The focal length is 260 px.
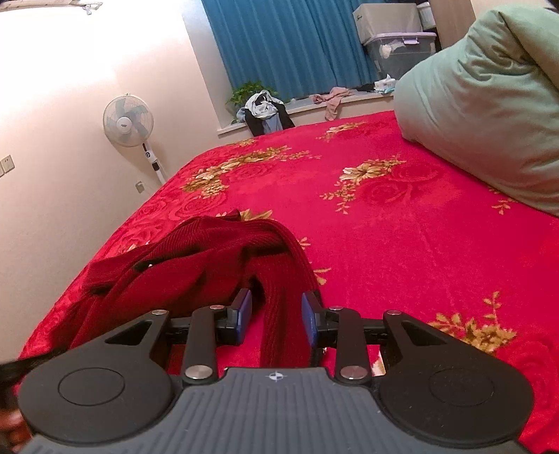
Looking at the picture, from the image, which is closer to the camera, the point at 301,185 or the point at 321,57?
the point at 301,185

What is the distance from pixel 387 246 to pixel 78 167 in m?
1.942

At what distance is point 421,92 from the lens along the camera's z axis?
619 millimetres

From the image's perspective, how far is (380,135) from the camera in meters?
0.964

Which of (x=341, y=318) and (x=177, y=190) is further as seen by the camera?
(x=177, y=190)

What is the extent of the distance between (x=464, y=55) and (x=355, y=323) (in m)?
0.621

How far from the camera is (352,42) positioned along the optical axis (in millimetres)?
1915

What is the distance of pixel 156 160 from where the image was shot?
1960 mm

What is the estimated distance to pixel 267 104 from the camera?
1830 millimetres

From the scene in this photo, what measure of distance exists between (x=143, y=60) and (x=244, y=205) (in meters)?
1.888

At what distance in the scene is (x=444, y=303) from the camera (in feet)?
0.970

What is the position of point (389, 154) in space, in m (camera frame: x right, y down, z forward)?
(0.358, -0.238, 0.785)

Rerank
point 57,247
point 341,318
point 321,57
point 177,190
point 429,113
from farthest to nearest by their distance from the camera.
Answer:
point 321,57 > point 57,247 > point 177,190 > point 429,113 > point 341,318

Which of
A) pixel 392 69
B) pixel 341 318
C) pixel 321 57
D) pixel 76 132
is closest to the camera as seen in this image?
pixel 341 318

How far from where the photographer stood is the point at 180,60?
1660 mm

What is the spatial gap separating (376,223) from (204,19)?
2568mm

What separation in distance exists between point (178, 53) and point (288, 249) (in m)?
2.012

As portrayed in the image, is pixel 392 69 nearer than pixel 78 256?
No

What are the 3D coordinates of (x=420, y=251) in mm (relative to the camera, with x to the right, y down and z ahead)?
(235, 39, 394)

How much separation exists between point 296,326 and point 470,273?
0.274 meters

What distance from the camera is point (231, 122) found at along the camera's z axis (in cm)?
213.9

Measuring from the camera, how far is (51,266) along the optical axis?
113.9 cm

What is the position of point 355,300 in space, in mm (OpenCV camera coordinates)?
(107, 103, 350)
